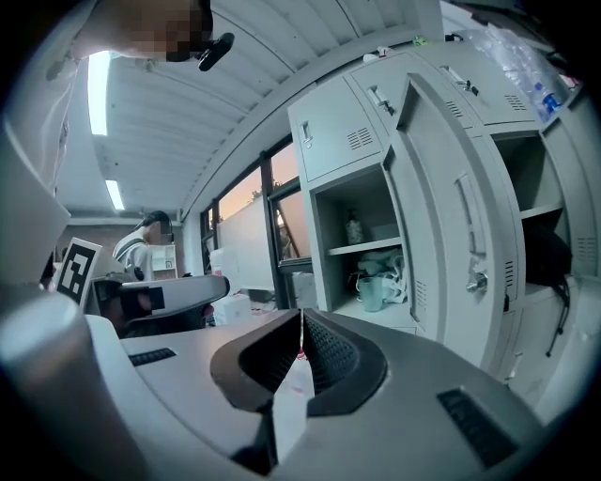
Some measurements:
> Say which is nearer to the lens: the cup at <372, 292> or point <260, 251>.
the cup at <372, 292>
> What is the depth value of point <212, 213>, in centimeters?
257.6 cm
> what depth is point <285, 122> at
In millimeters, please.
1313 mm
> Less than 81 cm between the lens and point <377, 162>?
yes
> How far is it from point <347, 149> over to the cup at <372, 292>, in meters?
0.450 m
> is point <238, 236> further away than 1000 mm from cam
yes
